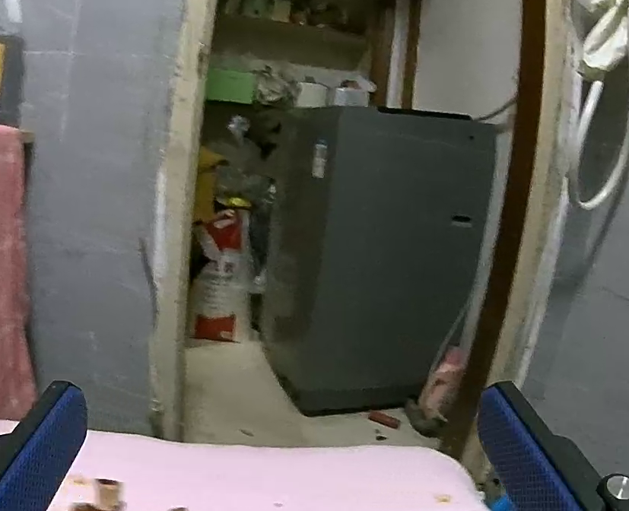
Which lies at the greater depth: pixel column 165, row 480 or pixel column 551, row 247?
Pixel column 551, row 247
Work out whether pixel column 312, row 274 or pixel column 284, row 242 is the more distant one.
Pixel column 284, row 242
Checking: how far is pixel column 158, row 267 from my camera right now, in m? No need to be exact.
0.7 m
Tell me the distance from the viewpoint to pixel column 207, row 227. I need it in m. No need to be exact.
1.6 m
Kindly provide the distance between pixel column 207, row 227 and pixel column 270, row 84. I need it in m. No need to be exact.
0.7 m
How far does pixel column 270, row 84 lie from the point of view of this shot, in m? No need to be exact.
1.8 m
